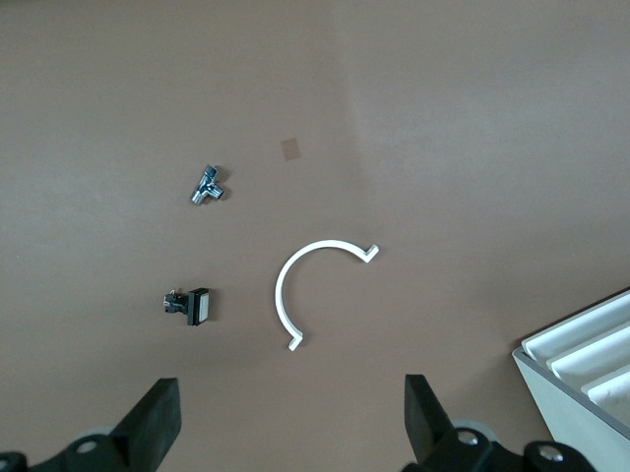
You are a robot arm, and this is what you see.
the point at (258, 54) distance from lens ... 0.548 m
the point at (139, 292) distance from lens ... 0.575 m
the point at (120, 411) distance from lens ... 0.588 m
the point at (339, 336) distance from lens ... 0.581 m
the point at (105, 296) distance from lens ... 0.575 m
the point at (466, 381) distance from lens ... 0.587 m
